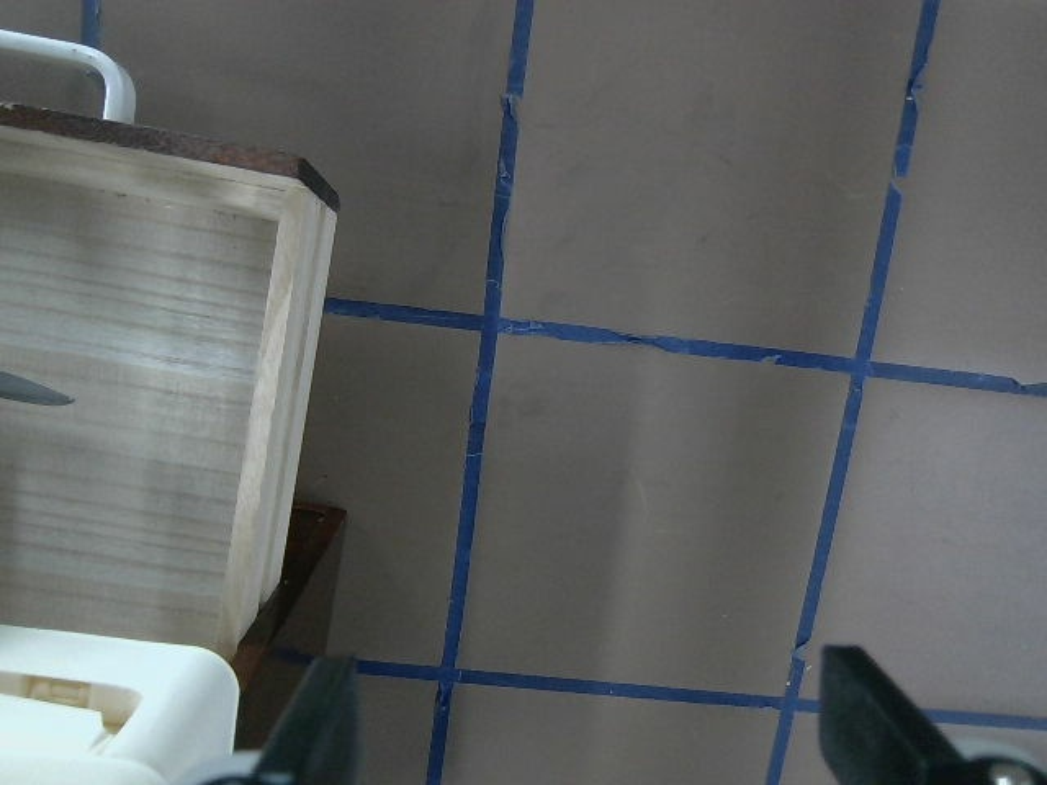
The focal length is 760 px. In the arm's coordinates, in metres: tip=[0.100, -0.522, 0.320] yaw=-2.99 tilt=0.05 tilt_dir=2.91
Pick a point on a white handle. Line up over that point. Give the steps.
White handle: at (38, 48)
Where the gripper would land: (525, 420)
Offset right in the picture ~ -0.199 m
Offset up in the picture ~ 0.183 m
Picture right, in the arm's axes = (cos(yaw), sin(yaw)) = (cos(-2.99), sin(-2.99)) = (-0.989, -0.151)
Picture up, in the arm's axes = (-sin(yaw), cos(yaw)) = (0.151, -0.989)
Move = offset right * picture right + offset up * picture up = -0.199 * (-0.989, -0.151) + 0.183 * (0.151, -0.989) = (0.224, -0.151) m
Goal = tip + move = (0.100, -0.522) + (0.224, -0.151) = (0.324, -0.673) m
Length of the move = sqrt(0.224**2 + (-0.151)**2) = 0.270 m
Lined up to begin with (within 0.02 m)? 0.270 >= 0.02, so no
